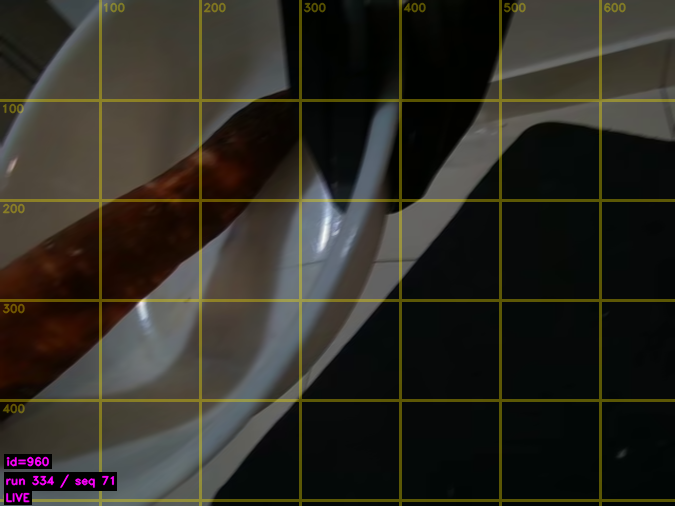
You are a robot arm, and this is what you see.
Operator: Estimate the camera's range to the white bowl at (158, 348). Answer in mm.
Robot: 145 millimetres
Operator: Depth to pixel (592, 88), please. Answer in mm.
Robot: 864 millimetres
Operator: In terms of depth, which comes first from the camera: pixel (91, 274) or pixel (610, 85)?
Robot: pixel (91, 274)
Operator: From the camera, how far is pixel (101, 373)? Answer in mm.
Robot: 140 millimetres
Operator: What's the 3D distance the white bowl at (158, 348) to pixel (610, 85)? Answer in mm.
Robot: 1009 millimetres
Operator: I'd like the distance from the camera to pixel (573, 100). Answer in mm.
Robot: 888 millimetres
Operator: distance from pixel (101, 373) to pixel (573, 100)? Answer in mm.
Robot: 1002 millimetres
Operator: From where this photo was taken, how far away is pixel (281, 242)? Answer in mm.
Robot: 133 millimetres
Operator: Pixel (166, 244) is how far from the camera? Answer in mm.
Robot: 129 millimetres
